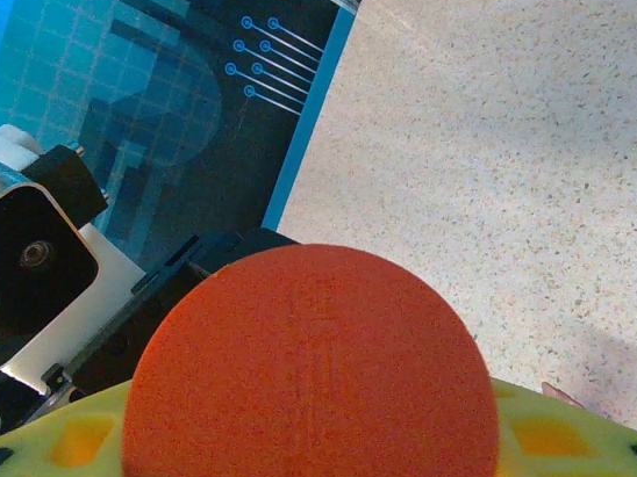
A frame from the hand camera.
| larger camera distance the spot at (x=452, y=24) or the spot at (x=502, y=212) | the spot at (x=452, y=24) |
| depth at the spot at (x=407, y=294) | 7 cm |
| nearer of the spot at (x=391, y=195) and the spot at (x=65, y=360) | the spot at (x=65, y=360) |
